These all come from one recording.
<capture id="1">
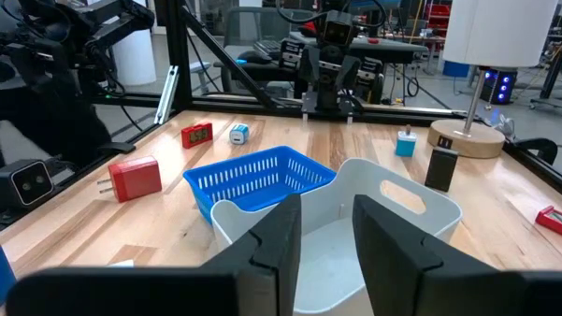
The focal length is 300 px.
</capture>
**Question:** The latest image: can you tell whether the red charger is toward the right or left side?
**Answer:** Left.

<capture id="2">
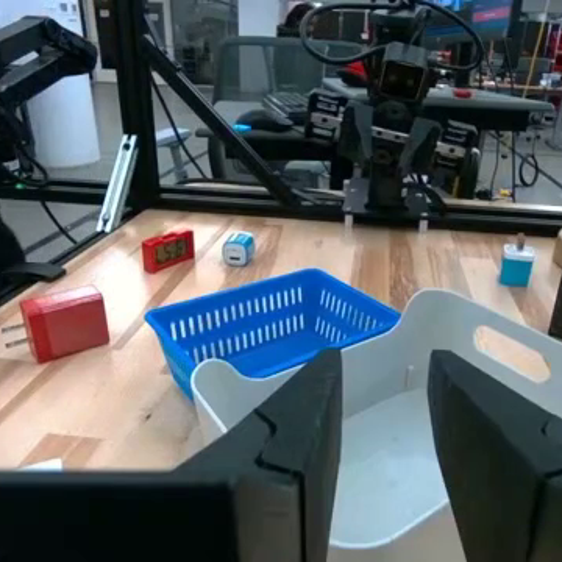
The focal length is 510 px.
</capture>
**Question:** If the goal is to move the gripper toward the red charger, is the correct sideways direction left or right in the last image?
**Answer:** Left.

